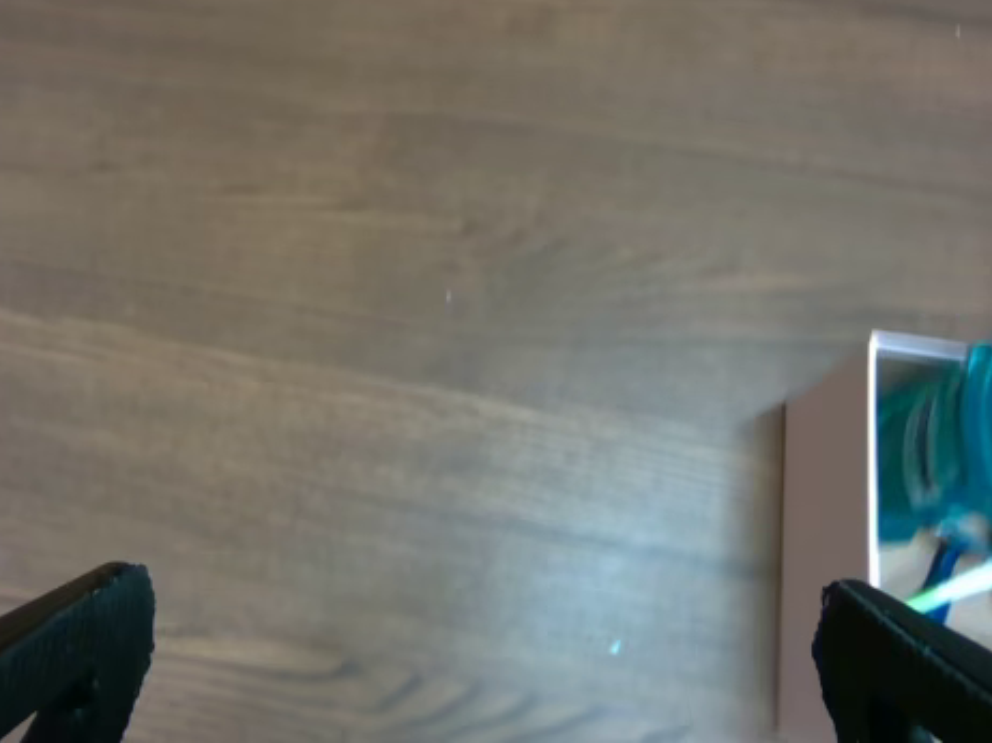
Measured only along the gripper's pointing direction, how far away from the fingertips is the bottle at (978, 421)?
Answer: ~17.8 cm
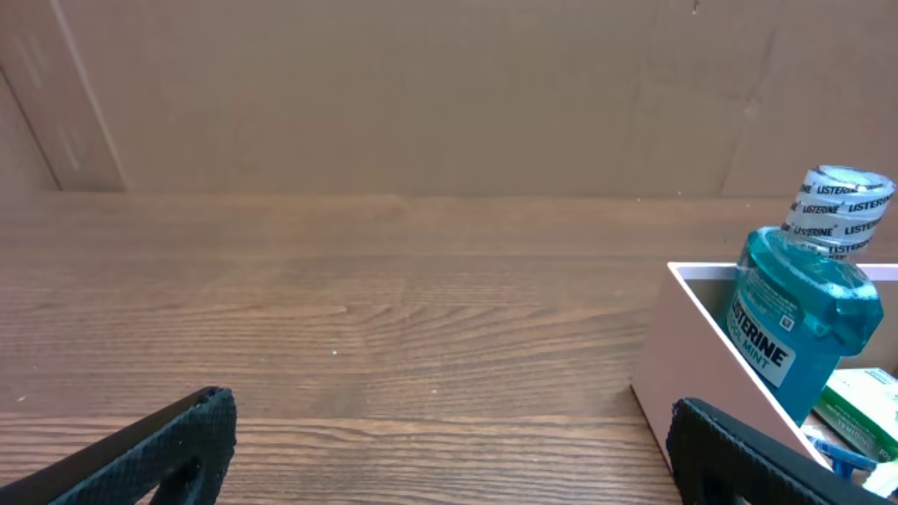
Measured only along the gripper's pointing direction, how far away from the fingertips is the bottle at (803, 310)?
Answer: ~10.5 cm
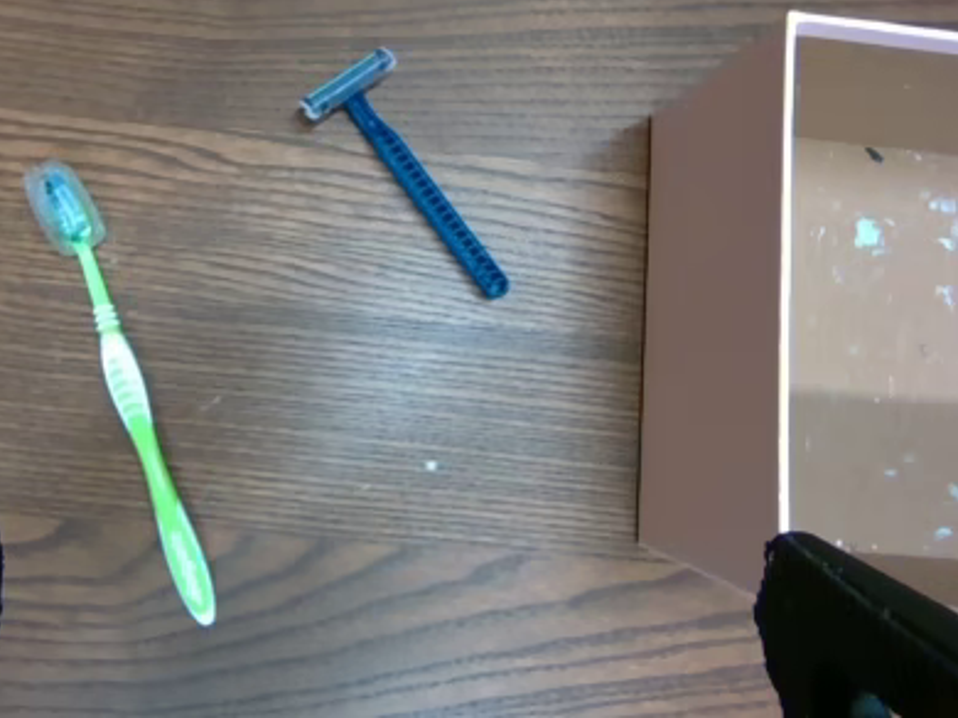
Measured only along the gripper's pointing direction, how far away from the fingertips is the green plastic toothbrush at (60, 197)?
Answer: ~21.4 cm
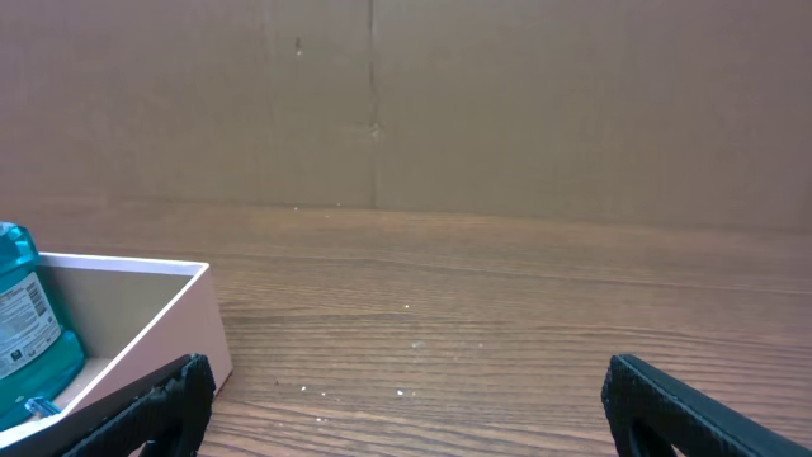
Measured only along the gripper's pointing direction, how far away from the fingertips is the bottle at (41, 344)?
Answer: ~15.8 cm
